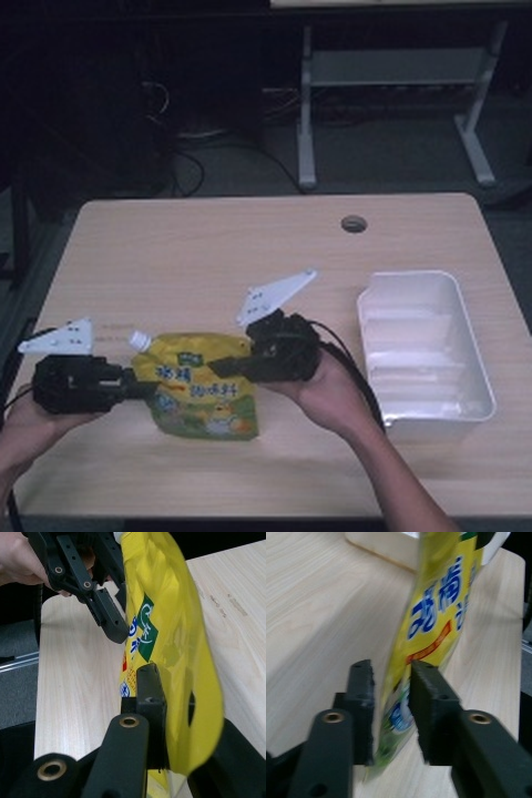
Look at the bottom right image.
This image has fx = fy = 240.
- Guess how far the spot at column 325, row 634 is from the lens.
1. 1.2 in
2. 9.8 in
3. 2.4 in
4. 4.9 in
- 2.
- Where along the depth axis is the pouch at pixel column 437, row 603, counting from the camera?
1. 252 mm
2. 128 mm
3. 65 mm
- 2.
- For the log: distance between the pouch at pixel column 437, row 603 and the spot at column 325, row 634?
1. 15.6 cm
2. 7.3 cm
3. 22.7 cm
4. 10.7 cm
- 1.
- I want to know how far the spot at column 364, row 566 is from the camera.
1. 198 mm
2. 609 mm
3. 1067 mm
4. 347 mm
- 4.
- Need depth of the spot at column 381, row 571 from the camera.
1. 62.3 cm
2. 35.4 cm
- 2.
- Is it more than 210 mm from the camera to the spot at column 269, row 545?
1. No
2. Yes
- 2.
